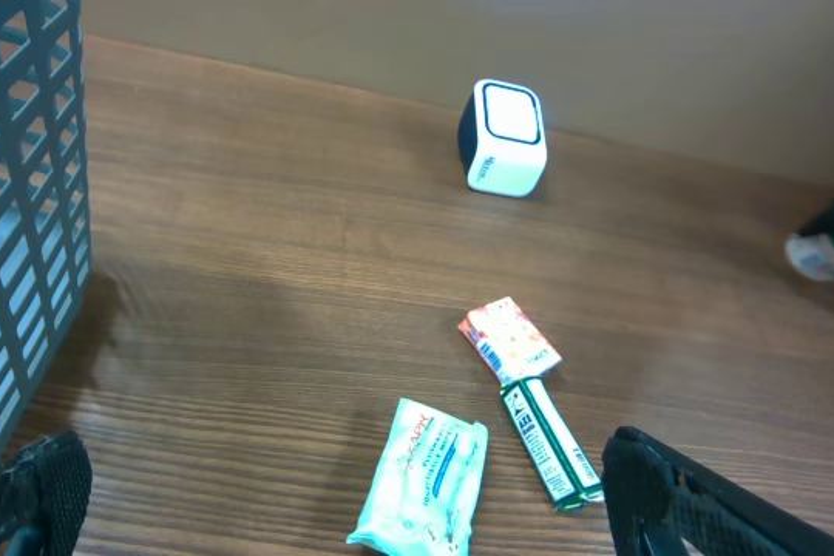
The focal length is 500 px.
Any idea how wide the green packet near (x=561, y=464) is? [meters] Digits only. 0.035
